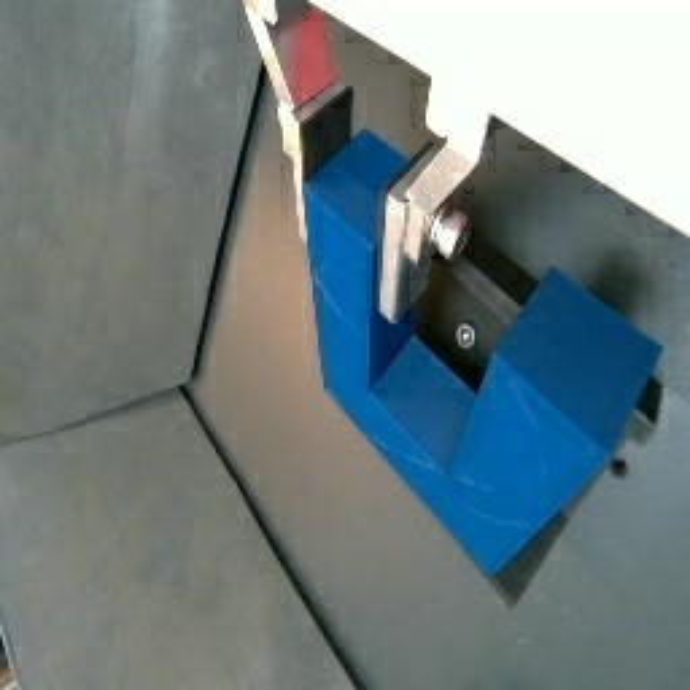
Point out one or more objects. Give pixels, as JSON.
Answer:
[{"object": "blue block", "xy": [446, 365]}]

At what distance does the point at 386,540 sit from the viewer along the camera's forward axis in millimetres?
265

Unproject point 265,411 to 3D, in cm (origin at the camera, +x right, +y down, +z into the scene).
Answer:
(-5.6, 3.9, 32.8)

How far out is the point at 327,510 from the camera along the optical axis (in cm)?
29.6

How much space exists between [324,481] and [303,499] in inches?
1.09

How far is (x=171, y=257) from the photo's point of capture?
335mm

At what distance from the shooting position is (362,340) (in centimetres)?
15.4

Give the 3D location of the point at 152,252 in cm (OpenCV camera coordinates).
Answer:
(-14.7, -5.5, 33.3)

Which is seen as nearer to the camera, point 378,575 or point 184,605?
point 378,575

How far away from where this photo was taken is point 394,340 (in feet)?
0.56

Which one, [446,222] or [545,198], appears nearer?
[446,222]

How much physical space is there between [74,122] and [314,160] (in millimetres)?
253

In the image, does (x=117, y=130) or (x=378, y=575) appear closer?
(x=378, y=575)

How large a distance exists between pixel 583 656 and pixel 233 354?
0.27 m

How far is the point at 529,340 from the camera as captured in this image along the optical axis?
4.16 inches

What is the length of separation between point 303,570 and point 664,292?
0.26m

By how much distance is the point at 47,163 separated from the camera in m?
0.31

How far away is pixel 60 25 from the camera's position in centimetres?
27.3
